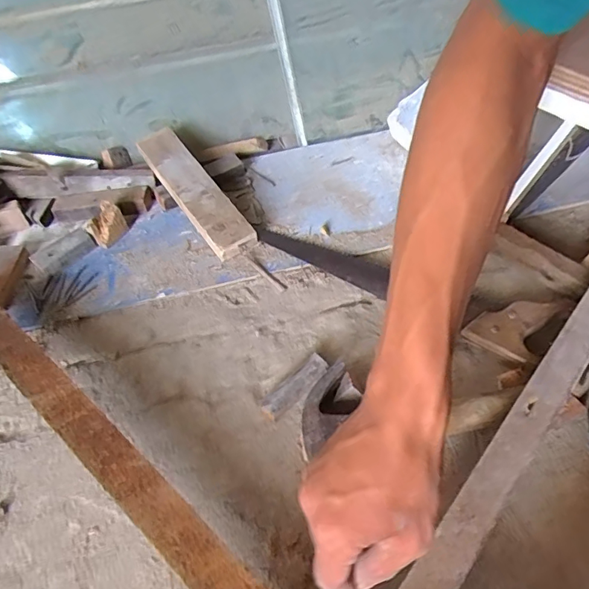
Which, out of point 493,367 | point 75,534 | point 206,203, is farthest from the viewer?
point 206,203

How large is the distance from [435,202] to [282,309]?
0.892ft

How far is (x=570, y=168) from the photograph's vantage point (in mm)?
618

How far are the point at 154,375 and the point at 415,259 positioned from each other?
0.314 m

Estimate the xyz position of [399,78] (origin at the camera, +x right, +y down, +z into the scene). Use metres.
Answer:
(0.152, -0.314, 0.697)

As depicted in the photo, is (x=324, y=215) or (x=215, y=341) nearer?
(x=215, y=341)

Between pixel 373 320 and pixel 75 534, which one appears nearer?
pixel 75 534

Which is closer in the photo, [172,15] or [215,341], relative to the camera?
[215,341]

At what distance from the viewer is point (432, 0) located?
2.248ft

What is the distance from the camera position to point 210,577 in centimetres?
33.7

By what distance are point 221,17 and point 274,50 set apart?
83 millimetres

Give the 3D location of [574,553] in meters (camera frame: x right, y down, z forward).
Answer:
(0.214, 0.198, 0.366)

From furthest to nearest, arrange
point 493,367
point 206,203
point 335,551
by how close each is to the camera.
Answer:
point 206,203, point 493,367, point 335,551

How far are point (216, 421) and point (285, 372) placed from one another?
0.269ft

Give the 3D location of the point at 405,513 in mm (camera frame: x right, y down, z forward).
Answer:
(61, 121, 265)

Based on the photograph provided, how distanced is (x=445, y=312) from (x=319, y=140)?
489mm

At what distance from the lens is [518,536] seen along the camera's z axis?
376 millimetres

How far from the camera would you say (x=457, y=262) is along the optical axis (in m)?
0.282

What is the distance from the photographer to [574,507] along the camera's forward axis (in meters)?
0.386

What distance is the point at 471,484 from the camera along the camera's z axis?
13.75 inches

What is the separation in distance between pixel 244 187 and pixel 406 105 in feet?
0.761

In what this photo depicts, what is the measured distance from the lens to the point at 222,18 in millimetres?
658

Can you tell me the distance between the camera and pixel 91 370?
0.502m
